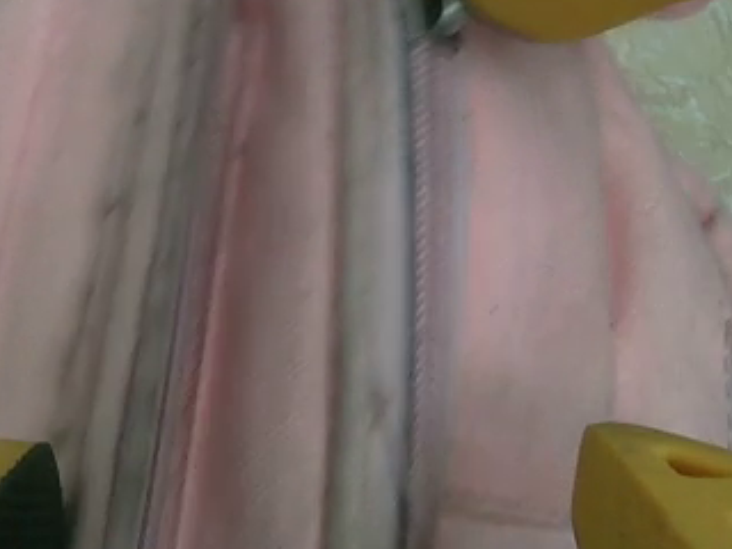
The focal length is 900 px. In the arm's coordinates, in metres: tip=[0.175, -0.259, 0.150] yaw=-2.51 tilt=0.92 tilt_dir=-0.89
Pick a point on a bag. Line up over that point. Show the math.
Bag: pixel (152, 200)
Going straight down, the gripper lands at: (310, 477)
Error right in the picture ≈ -0.020 m
Error up in the picture ≈ 0.033 m
Picture right, in the arm's axes = (cos(yaw), sin(yaw)) = (cos(-2.51), sin(-2.51)) = (-0.807, -0.590)
Picture up, in the arm's axes = (-sin(yaw), cos(yaw)) = (0.590, -0.807)
Move = error right · picture right + error up · picture up = -0.020 · (-0.807, -0.590) + 0.033 · (0.590, -0.807) = (0.036, -0.015) m
Goal = tip + move = (0.175, -0.259) + (0.036, -0.015) = (0.211, -0.274) m
Length of the move = √(0.036² + (-0.015)²) = 0.039 m
Lined up to begin with (within 0.02 m)? 0.039 ≥ 0.02, so no
